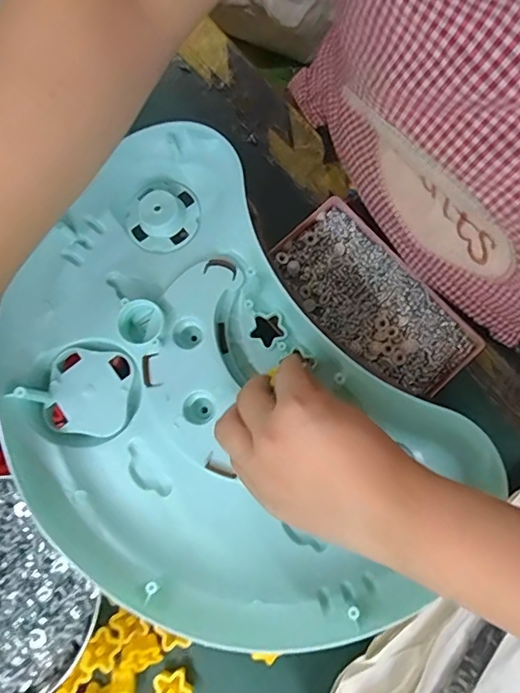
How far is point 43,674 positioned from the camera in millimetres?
328

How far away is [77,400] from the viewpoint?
0.351m

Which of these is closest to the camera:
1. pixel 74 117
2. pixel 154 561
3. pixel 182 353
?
pixel 74 117

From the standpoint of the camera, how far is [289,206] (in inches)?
16.51

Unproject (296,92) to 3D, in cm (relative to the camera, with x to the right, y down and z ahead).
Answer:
(3.3, -22.0, 43.4)

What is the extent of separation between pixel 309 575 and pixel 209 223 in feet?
0.789

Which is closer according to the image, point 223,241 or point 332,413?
point 332,413

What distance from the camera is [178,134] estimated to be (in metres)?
0.351

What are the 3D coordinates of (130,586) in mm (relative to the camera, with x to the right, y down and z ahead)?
(-73, 137, 305)

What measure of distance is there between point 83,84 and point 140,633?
336mm

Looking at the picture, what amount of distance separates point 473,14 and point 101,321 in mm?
284

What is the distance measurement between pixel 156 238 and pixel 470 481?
26.3 cm

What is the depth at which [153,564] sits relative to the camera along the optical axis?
31.3cm

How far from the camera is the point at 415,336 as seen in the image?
361mm

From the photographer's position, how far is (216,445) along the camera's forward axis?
0.334 meters

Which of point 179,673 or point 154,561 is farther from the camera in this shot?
point 179,673

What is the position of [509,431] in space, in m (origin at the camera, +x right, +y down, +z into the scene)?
(0.182, 0.061, 0.360)

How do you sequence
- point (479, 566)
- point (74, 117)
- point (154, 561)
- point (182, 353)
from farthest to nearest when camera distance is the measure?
1. point (182, 353)
2. point (154, 561)
3. point (74, 117)
4. point (479, 566)

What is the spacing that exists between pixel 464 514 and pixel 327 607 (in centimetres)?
11.0

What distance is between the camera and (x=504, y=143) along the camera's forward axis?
0.193 m

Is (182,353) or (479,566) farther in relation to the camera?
(182,353)

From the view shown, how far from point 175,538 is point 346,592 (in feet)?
0.353

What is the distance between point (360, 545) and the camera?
9.93 inches
